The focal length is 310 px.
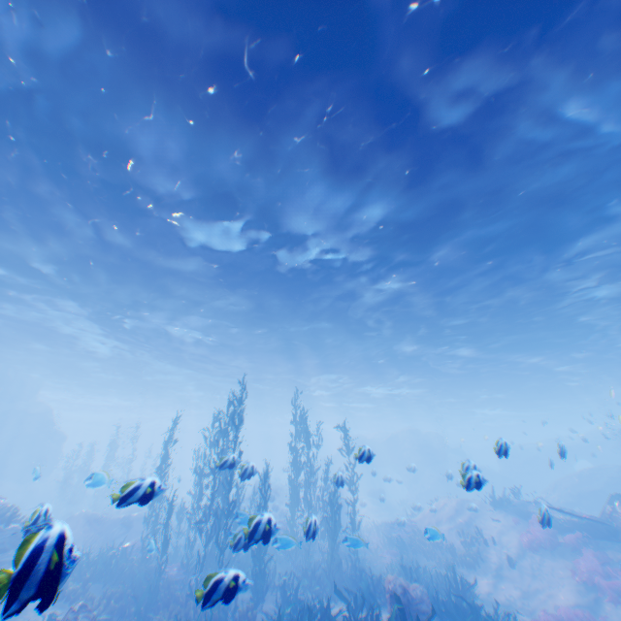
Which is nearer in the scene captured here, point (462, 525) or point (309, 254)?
point (309, 254)

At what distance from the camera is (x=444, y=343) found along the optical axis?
2130cm

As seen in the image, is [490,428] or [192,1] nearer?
[192,1]

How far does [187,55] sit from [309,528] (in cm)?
1067

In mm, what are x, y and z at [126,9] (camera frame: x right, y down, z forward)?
(-3486, -5712, 5887)

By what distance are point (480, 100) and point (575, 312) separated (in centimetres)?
1483

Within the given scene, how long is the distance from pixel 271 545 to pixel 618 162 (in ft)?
69.1

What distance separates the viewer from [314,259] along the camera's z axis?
12914mm

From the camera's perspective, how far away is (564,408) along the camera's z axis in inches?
1661

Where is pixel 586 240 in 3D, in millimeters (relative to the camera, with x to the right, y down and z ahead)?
(10141, -2584, 11406)

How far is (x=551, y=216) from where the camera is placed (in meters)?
10.4

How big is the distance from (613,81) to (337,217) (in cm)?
715

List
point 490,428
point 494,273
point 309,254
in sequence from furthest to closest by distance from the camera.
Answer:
point 490,428, point 494,273, point 309,254

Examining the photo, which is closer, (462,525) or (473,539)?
(473,539)

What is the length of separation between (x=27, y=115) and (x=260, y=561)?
15.8 m

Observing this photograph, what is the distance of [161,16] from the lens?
5.96 meters

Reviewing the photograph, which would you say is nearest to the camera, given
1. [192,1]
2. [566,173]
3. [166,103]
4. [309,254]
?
[192,1]

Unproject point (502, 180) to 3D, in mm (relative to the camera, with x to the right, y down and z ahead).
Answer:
(5656, -3823, 9164)

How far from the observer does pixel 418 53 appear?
252 inches

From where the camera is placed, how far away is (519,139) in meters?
8.00

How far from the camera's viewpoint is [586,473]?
25.7 m

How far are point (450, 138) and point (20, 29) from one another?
9.66 meters

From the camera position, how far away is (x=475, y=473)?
241 inches
